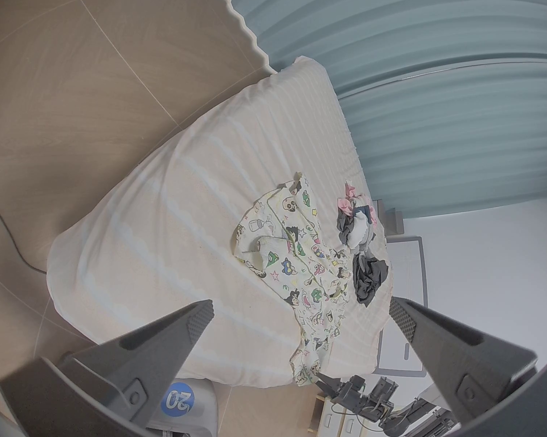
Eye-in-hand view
In this image, the depth of the point at (x=232, y=89) is roughly 94 centimetres.
The estimated depth of the point at (x=339, y=297) from the camera is 64 centimetres.
Along the camera's viewing axis, the point at (x=225, y=354) is 28 centimetres out.
Seen from the camera, the point at (x=166, y=266) lies at a depth of 24 centimetres.
The image puts the point at (x=174, y=82) at a depth of 67 centimetres.
In camera coordinates, the point at (x=314, y=174) has a depth of 65 centimetres.
The point at (x=339, y=297) and the point at (x=232, y=89) sit about 118 centimetres from each other.
